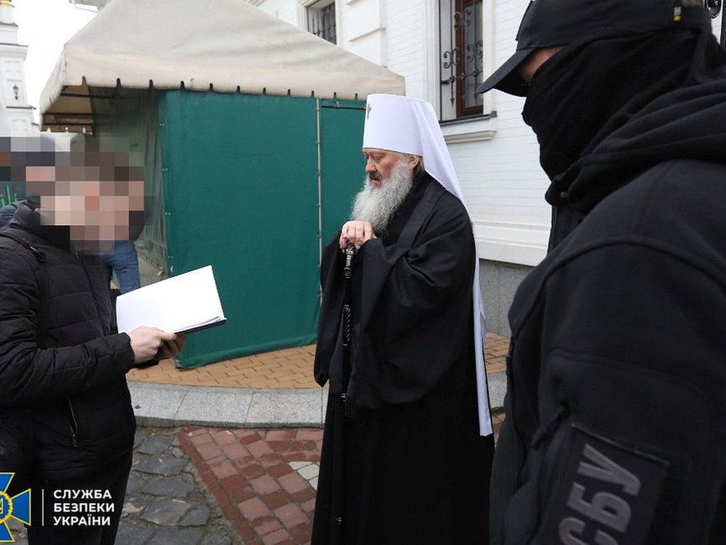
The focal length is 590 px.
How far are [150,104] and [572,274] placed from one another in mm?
5103

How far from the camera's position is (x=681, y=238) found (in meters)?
0.73

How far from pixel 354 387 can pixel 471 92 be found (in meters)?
4.90

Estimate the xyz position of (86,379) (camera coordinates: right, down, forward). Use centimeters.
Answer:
(-79, 31, 168)

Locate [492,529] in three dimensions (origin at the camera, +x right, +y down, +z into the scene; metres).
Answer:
(0.25, 0.49, 1.14)

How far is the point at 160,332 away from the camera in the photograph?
182cm

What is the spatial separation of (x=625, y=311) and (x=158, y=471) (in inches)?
134

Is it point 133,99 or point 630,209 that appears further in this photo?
point 133,99

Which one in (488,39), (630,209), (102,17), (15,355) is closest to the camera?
(630,209)

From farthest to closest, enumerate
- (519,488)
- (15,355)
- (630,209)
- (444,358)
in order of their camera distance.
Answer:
(444,358) → (15,355) → (519,488) → (630,209)

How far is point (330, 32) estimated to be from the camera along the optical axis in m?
8.74

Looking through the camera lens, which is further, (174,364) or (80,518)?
(174,364)

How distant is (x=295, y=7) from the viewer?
9090mm

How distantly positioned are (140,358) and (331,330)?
869 millimetres

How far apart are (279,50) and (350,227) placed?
3.44 metres

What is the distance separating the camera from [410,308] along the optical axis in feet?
7.51

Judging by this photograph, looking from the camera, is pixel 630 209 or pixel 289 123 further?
pixel 289 123

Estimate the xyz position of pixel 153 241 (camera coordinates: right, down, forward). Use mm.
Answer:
(-2057, -304, 5768)

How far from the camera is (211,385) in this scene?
15.8ft

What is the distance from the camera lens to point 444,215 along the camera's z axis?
2.48 metres

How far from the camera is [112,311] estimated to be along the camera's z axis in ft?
6.91

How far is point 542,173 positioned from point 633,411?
4838mm

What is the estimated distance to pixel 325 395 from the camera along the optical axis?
4.43 meters
